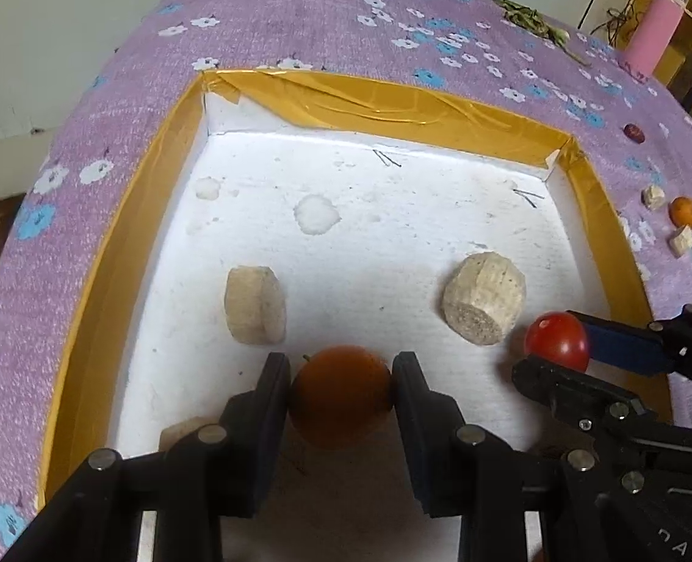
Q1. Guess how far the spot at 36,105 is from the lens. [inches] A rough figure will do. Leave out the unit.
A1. 39

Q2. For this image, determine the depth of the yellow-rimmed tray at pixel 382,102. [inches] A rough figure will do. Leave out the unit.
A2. 7

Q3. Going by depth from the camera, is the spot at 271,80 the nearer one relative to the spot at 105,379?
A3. No.

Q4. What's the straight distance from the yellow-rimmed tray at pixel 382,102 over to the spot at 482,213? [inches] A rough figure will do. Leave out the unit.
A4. 3

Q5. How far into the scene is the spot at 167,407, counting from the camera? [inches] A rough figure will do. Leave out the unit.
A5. 5

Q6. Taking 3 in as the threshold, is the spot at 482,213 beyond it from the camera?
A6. Yes.

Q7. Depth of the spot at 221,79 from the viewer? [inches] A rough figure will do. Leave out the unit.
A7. 7

